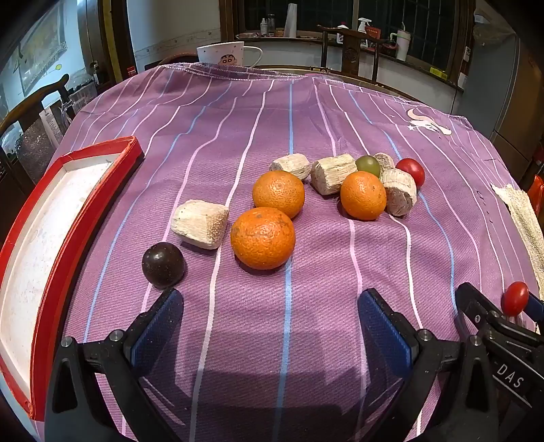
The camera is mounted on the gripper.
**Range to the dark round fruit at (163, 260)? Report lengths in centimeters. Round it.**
10 centimeters or so.

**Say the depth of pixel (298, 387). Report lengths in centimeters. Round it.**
The depth is 8 centimeters.

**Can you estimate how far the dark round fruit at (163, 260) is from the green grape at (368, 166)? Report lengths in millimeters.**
That's roughly 162 millimeters.

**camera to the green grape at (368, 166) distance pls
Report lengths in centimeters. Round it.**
The camera is 15 centimeters from the green grape at (368, 166).

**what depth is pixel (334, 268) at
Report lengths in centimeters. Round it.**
12 centimeters from the camera.

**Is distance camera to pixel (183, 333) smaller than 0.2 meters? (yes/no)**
Yes

